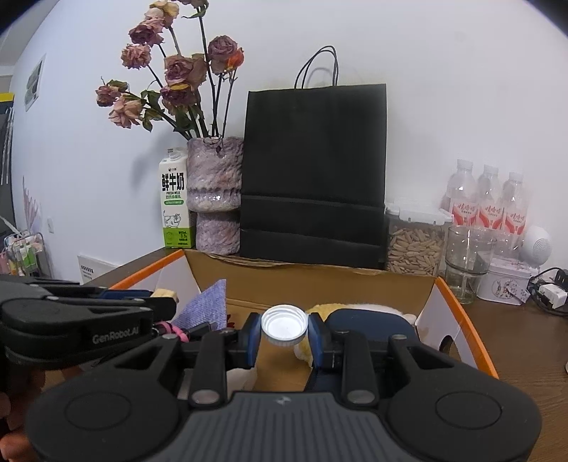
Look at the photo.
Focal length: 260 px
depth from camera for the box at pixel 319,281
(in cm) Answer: 30.9
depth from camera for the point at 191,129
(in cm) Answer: 47.0
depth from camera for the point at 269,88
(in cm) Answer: 49.7
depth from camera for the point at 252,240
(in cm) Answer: 49.2
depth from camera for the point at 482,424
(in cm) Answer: 3.6
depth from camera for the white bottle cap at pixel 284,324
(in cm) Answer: 14.6
